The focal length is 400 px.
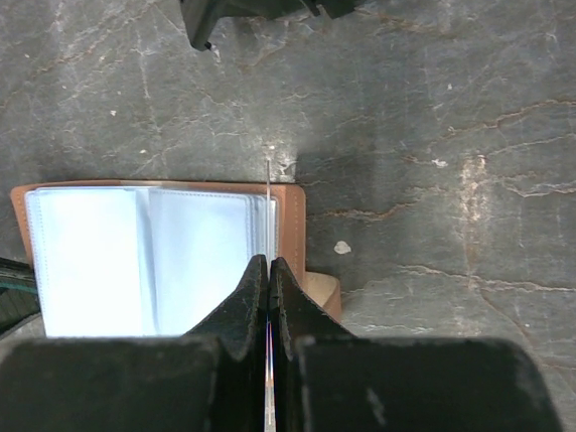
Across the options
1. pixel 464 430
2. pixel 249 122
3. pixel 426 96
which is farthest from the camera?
pixel 249 122

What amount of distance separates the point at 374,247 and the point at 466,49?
87 millimetres

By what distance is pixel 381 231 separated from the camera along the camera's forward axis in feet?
0.579

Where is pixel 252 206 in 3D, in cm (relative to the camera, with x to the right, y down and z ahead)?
(-1.6, -0.4, 17.7)

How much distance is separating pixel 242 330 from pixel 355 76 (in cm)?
12.4

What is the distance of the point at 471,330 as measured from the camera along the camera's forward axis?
17.4 cm

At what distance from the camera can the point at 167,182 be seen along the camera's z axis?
202mm

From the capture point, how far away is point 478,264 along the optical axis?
168 mm

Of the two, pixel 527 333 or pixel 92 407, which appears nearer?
pixel 92 407

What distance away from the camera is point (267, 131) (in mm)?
182

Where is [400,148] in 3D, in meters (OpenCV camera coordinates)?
(0.047, -0.028, 0.167)

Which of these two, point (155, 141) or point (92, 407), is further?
point (155, 141)

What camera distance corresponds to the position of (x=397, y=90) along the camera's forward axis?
0.163m

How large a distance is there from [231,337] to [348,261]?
11.3 cm

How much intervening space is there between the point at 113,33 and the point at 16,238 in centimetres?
14.2

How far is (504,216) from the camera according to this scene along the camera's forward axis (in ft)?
0.530

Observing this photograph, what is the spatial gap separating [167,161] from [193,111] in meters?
0.029

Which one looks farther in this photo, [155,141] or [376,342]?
[155,141]

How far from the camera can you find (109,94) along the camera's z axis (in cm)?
20.2

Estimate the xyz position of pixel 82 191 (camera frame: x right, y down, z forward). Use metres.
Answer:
(-0.105, -0.012, 0.196)

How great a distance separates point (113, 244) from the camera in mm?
201

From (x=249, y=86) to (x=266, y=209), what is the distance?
0.188ft

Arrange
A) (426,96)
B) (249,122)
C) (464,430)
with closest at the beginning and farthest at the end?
(464,430) → (426,96) → (249,122)
